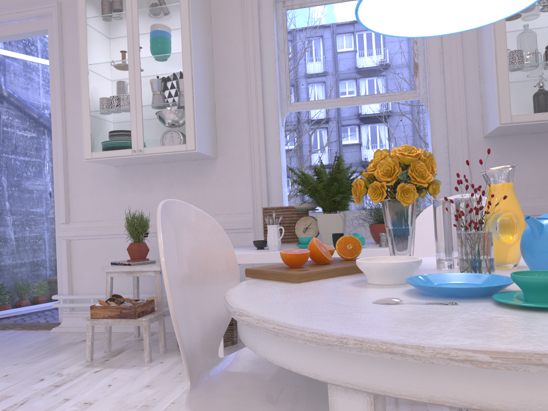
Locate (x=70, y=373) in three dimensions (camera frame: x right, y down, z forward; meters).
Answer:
(-1.10, 0.91, 2.56)

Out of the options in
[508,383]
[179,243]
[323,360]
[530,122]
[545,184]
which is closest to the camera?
[508,383]

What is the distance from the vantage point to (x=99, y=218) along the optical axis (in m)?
3.63

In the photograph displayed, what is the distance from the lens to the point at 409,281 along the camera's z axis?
0.94 meters

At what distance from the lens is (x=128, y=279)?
11.7ft

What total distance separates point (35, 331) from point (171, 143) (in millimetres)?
1906

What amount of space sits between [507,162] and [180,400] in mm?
2386

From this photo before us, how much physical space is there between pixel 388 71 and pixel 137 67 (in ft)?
5.62

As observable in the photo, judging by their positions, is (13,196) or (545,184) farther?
(13,196)

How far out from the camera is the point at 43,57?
5.21 metres

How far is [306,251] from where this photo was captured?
1257 millimetres

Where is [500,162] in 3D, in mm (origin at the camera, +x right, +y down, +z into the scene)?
(1441, -271, 3018)

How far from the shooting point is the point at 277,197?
3.36 meters

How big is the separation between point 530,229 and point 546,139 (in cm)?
228

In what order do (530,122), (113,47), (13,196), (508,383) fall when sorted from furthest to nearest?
1. (13,196)
2. (113,47)
3. (530,122)
4. (508,383)

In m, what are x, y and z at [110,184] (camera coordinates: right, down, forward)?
(-1.24, -0.16, 3.61)

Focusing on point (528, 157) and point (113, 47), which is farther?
point (113, 47)

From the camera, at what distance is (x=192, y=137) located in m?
3.05

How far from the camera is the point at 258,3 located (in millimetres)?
3415

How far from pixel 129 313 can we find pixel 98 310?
8.1 inches

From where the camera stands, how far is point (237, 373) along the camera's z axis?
1.12 m

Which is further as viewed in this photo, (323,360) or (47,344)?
(47,344)

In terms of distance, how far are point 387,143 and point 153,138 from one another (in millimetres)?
4075
